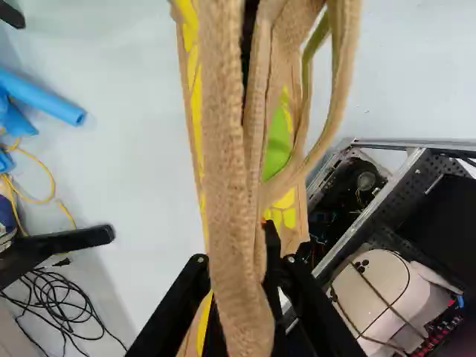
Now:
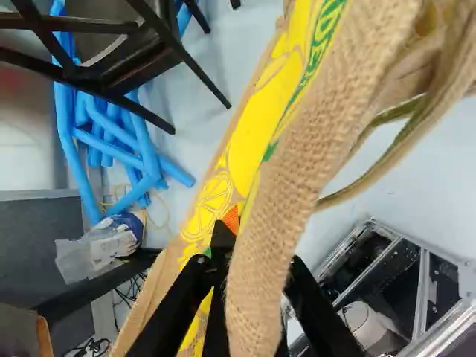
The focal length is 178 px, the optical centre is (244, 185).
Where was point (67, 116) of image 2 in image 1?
out of view
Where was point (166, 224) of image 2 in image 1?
[54, 193]
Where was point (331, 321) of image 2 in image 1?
on the gripper
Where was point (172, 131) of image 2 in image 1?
[21, 23]
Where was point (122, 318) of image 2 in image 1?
[35, 331]
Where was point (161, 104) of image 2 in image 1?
out of view
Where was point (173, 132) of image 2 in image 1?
[22, 25]
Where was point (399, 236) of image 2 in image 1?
[420, 148]
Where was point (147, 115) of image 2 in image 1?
out of view
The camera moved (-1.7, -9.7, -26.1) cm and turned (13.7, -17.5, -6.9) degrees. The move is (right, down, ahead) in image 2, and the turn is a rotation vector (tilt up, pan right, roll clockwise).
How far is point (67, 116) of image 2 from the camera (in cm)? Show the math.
In image 1: out of view, so can't triangulate
Depth by eye ~ 91.5 cm
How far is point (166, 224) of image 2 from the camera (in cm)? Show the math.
In image 1: (54, 193)
Lens distortion: too large to triangulate
Depth by eye ~ 101.8 cm
